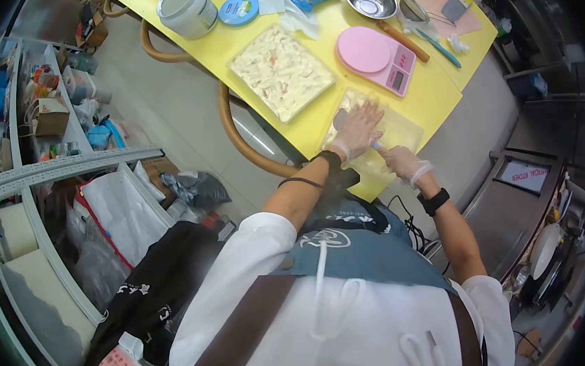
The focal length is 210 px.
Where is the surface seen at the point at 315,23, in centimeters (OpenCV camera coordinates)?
(6.6, -43.2, 45.6)

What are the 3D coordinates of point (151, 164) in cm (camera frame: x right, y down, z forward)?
(-93.2, -12.3, 118.4)

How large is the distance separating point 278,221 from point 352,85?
398 millimetres

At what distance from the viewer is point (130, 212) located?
2.693ft

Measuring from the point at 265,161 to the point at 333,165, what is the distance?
0.23 metres

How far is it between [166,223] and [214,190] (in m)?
0.42

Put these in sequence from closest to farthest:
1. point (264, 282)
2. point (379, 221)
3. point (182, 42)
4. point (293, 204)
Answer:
point (264, 282)
point (293, 204)
point (379, 221)
point (182, 42)

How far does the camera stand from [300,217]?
342 millimetres

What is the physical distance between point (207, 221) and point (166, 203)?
0.30 m

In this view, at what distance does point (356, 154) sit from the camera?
459mm

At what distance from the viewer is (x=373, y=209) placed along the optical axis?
0.42 m

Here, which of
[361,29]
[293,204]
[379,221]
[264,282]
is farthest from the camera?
[361,29]

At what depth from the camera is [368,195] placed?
0.54m

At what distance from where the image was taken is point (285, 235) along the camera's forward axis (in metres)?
0.26

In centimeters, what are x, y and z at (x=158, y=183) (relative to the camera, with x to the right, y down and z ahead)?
(-82.2, 0.3, 112.1)

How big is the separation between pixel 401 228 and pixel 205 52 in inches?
27.01

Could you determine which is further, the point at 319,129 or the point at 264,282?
the point at 319,129

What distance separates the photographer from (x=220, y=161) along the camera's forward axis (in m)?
1.40

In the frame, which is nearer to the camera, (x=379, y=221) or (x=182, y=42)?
(x=379, y=221)

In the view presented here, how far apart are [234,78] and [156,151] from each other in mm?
1169

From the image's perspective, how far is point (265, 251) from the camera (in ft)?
0.73

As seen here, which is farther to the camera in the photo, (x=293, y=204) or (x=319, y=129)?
(x=319, y=129)

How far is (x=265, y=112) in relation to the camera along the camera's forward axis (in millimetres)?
514
